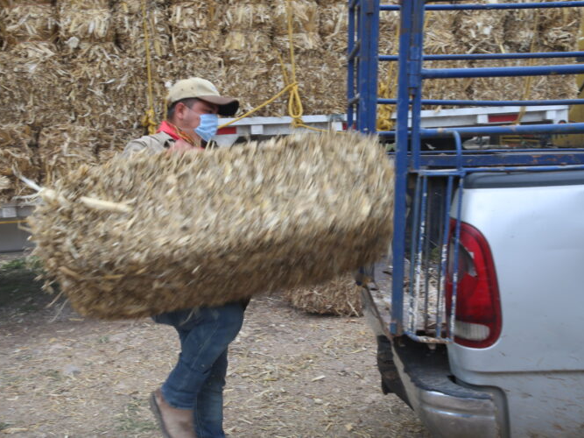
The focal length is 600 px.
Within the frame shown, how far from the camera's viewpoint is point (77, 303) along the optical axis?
2335mm

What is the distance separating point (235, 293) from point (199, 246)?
1.14 ft

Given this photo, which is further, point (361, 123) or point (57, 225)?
point (361, 123)

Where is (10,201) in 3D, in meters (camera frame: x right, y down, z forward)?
(-2.39, -0.15, 5.15)

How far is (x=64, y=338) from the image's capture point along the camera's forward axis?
16.3 feet

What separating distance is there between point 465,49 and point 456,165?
4.28 meters

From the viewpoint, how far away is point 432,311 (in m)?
2.61

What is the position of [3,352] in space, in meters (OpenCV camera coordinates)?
(-2.27, 1.05, 4.75)

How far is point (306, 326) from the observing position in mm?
5209

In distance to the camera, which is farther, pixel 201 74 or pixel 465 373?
pixel 201 74

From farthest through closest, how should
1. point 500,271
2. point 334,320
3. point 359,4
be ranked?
point 334,320, point 359,4, point 500,271

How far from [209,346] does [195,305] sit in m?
0.33

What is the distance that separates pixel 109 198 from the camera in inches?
91.4

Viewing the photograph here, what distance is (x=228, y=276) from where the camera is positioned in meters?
2.26

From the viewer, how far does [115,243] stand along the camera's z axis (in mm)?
2158

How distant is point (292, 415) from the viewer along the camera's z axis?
3730mm

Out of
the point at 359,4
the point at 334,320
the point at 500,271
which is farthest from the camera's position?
the point at 334,320

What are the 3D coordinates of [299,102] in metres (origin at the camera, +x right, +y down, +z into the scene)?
(0.07, -1.09, 5.60)

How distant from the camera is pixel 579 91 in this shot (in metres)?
7.46

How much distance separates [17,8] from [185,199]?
3.83 metres

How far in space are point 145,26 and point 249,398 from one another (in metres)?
3.42

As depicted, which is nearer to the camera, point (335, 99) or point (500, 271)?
point (500, 271)

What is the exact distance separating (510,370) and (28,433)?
280 cm
